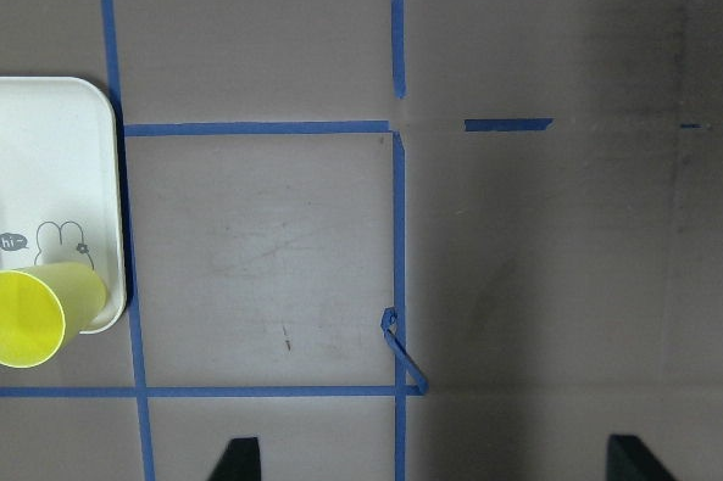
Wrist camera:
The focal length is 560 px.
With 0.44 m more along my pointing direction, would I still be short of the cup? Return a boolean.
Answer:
false
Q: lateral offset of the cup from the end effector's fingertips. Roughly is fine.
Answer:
That's 0.26 m to the left.
